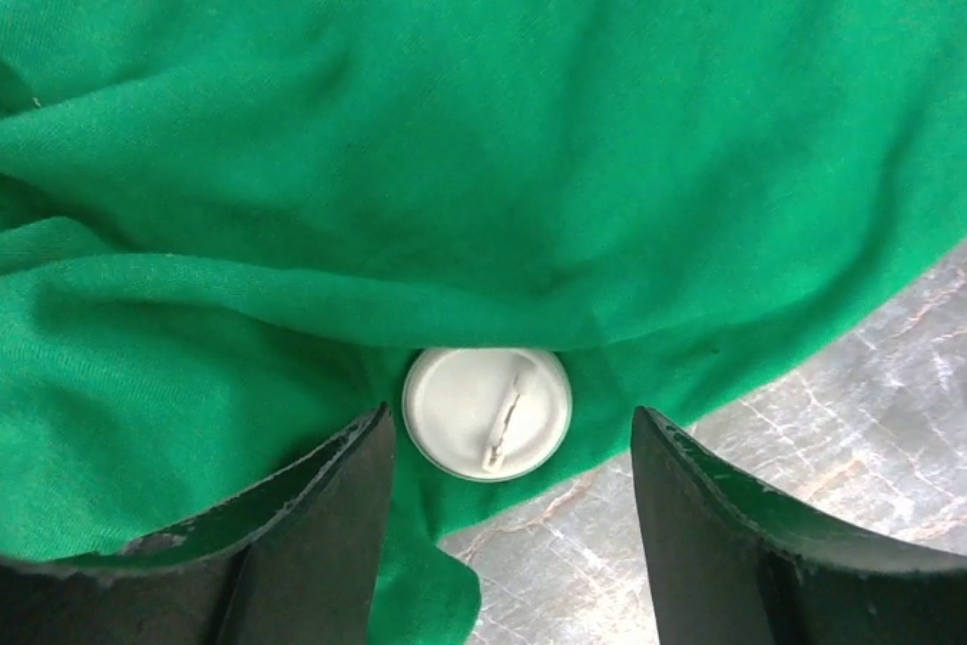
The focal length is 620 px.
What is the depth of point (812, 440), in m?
0.171
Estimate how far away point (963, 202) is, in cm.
14.4
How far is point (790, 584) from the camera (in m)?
0.063
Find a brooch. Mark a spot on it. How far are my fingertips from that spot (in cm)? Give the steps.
Where the fingertips would meet: pixel (513, 423), depth ≈ 14.9 cm
Brooch: pixel (487, 413), depth ≈ 15.7 cm
Ahead = object depth − fingertip depth = 15.7 − 14.9 = 0.8 cm
Right of the fingertips ≈ -0.7 cm
Down from the fingertips ≈ -0.2 cm
Straight-line distance = √(ahead² + right² + down²) = √(0.8² + (-0.7)² + (-0.2)²) = 1.1 cm
